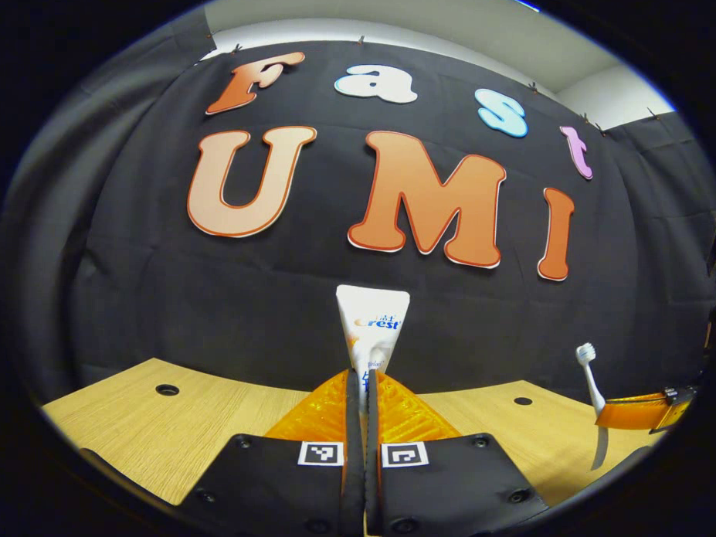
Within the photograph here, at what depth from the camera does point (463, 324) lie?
0.577m

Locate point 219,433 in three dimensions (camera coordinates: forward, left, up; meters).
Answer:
(0.310, 0.265, -0.353)

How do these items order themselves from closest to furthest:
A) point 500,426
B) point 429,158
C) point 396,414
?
point 396,414
point 500,426
point 429,158

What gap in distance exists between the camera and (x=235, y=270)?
530 millimetres

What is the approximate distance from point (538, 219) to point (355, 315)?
723 mm

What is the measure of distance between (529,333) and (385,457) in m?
0.751

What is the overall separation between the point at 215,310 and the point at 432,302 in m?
0.533

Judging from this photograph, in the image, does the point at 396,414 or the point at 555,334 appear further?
the point at 555,334

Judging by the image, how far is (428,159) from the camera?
1.837 ft

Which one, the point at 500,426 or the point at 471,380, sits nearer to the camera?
the point at 500,426

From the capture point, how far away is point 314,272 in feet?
1.773

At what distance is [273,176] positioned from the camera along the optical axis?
1.756 ft

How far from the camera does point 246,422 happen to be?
37.7 cm

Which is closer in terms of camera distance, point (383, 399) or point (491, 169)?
point (383, 399)

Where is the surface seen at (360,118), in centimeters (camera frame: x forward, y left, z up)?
(56.5, -0.4, 46.9)

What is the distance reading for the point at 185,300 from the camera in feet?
1.701

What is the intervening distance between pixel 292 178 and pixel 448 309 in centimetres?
52.2

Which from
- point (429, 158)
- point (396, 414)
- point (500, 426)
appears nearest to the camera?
point (396, 414)

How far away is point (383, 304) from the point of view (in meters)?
0.156

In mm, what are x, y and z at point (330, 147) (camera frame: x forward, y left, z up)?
(550, 69, 343)

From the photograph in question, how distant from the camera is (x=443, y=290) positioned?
1.870 feet

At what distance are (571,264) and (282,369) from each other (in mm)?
941

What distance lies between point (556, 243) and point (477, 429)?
0.640 meters
